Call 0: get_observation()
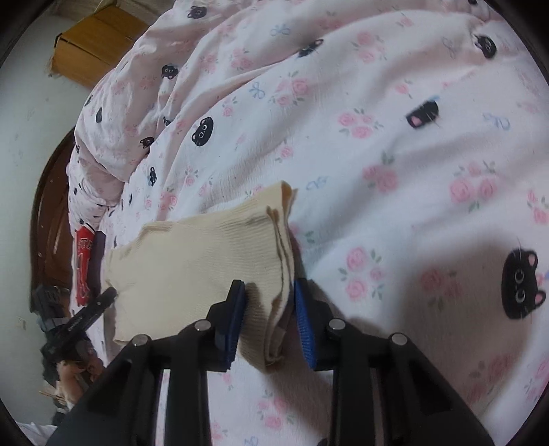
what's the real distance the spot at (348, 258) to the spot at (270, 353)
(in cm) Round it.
7 centimeters
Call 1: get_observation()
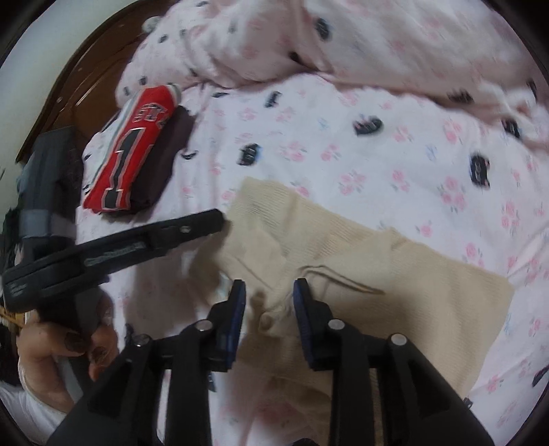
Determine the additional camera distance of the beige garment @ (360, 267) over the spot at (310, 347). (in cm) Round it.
6 centimeters
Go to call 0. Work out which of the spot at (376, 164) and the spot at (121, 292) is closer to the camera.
the spot at (376, 164)
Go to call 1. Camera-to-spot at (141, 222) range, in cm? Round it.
26 centimeters
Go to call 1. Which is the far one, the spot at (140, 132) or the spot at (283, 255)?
the spot at (140, 132)
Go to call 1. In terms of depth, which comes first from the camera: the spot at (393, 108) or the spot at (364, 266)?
the spot at (364, 266)
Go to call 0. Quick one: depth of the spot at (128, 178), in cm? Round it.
40 centimeters
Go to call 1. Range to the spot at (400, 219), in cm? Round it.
15 centimeters
